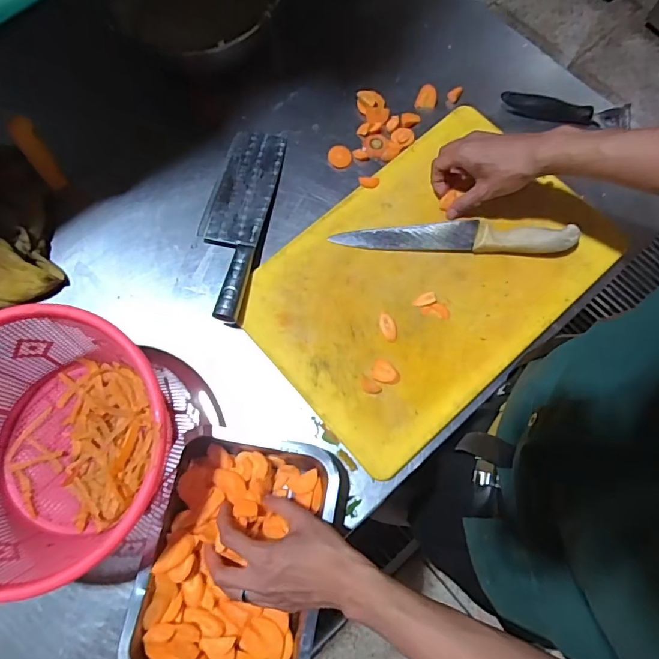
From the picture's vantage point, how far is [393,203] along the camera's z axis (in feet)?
2.009

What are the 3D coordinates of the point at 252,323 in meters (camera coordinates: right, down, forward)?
(-0.096, -0.007, 0.573)

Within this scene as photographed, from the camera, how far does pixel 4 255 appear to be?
0.564 meters

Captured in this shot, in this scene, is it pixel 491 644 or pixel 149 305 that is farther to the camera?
pixel 149 305

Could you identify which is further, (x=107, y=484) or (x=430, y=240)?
(x=430, y=240)

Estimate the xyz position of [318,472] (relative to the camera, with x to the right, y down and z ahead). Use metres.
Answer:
(-0.012, 0.163, 0.525)

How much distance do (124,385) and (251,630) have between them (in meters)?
0.304

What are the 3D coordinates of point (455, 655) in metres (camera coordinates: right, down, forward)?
(0.095, 0.245, 0.346)

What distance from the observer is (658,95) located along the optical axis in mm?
1698

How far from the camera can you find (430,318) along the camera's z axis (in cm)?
57.1

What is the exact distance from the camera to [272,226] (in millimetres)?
621

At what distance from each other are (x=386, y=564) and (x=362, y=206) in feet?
3.390

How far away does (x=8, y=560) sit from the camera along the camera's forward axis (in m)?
0.445

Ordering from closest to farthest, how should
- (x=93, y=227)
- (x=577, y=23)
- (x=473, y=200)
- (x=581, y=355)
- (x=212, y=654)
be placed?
(x=581, y=355) < (x=212, y=654) < (x=473, y=200) < (x=93, y=227) < (x=577, y=23)

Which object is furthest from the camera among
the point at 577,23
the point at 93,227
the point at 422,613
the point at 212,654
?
the point at 577,23

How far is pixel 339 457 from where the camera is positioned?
1.757 feet

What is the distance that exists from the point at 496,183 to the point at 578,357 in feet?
0.903

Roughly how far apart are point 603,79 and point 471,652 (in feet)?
6.713

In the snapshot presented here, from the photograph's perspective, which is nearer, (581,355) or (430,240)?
(581,355)

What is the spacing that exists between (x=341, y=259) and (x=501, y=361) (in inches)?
9.19

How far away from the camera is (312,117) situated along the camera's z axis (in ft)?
2.190

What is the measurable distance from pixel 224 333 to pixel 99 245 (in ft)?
0.699

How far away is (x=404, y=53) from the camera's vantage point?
69.7cm
